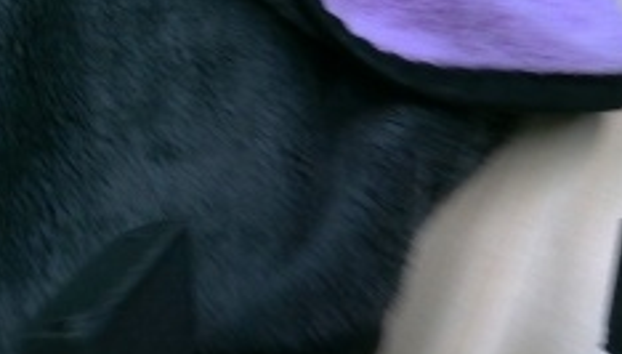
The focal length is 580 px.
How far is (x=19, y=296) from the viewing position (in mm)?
124

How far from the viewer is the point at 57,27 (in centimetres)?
16.6

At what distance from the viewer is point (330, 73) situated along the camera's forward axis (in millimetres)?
172

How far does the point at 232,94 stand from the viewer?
0.546 ft

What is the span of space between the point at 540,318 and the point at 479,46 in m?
0.075

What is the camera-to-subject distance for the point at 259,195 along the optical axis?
142mm

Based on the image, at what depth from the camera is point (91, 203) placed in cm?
14.1

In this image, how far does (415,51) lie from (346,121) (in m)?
0.026

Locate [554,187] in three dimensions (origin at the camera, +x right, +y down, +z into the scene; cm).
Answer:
(6.2, 0.3, 14.4)

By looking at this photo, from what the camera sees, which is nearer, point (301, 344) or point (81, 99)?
point (301, 344)

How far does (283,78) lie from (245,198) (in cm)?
4.3

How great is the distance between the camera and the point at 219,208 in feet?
0.461

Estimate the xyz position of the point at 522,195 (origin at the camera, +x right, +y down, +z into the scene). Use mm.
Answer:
(54, 5, 144)

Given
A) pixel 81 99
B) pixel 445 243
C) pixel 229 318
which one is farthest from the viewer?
pixel 81 99

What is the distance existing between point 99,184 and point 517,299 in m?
0.104

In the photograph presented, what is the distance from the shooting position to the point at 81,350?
0.064m

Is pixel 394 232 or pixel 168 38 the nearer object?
pixel 394 232

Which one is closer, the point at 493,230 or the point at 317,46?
the point at 493,230

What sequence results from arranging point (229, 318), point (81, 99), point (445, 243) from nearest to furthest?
1. point (229, 318)
2. point (445, 243)
3. point (81, 99)

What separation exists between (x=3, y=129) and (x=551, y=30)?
144mm

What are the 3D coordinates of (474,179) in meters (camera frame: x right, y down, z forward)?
(0.043, 0.001, 0.149)

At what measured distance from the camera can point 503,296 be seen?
0.130 metres

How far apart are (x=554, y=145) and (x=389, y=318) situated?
6.6 centimetres
